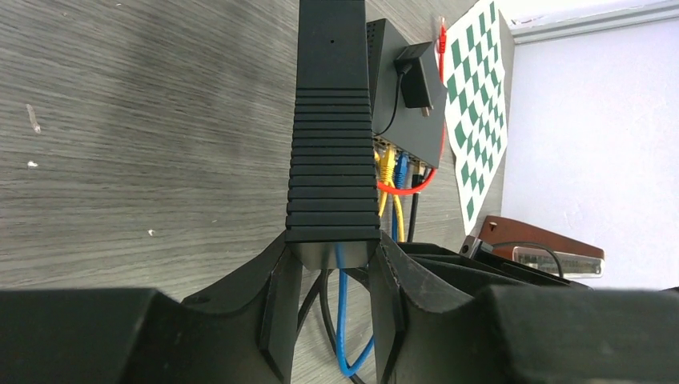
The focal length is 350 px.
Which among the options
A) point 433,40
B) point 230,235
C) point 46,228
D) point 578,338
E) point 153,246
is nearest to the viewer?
point 578,338

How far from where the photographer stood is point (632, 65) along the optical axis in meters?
0.706

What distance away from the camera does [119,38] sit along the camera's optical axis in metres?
0.156

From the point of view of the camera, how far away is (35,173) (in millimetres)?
136

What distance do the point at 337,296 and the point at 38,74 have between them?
25.0 centimetres

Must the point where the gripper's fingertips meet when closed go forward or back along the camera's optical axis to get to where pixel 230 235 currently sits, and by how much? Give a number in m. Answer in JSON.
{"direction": "forward", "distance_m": 0.062}

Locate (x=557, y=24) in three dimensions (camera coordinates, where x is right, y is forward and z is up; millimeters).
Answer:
(484, 757, 373)

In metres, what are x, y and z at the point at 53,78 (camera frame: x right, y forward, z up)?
(-0.116, 0.138, 0.046)

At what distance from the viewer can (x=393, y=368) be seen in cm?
8.6

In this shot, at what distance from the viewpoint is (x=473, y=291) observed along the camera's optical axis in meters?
0.170

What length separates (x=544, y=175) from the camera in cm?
79.2

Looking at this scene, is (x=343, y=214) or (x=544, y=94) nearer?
(x=343, y=214)

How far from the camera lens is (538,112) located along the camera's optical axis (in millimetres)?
802

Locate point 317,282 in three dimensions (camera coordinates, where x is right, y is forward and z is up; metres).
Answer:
(-0.017, 0.275, -0.072)

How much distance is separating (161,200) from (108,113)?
4.7 centimetres

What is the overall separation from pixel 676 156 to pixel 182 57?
34.55 inches

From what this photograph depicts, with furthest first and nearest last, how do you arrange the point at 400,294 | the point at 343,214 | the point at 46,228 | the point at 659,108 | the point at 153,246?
the point at 659,108 > the point at 153,246 > the point at 46,228 > the point at 343,214 > the point at 400,294

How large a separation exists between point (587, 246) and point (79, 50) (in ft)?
2.382

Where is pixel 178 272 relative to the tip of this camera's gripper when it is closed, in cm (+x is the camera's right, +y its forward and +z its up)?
(-8.4, 3.7, -2.5)

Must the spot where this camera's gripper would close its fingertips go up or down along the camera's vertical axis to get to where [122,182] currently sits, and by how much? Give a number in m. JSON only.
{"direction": "up", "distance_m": 0.023}

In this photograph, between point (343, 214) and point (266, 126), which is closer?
point (343, 214)

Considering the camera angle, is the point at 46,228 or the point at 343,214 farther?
the point at 46,228

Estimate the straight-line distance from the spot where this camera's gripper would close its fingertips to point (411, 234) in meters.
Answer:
0.253

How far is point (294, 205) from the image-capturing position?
4.66 inches

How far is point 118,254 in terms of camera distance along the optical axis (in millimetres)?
162

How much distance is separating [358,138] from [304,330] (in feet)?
0.646
